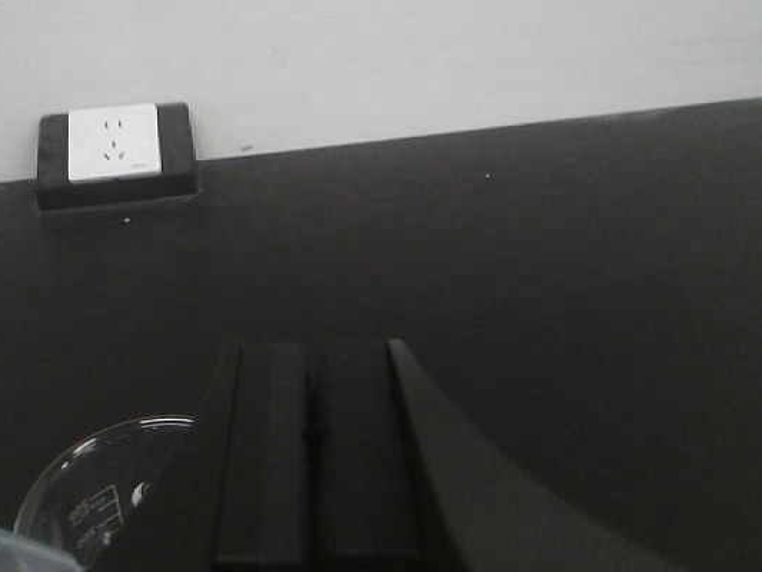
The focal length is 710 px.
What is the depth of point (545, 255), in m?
0.549
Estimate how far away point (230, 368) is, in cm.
10.5
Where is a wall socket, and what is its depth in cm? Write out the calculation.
Pixel: (115, 143)
Edges: (69, 146), (157, 138)
Span in the image = √((157 − 69)² + (146 − 138)²) = 88 px
Actual span ≈ 8.4 cm
Distance = focal length × actual span ÷ span in the image = 710 × 8.4 ÷ 88 = 67.8 cm
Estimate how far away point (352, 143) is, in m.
0.789
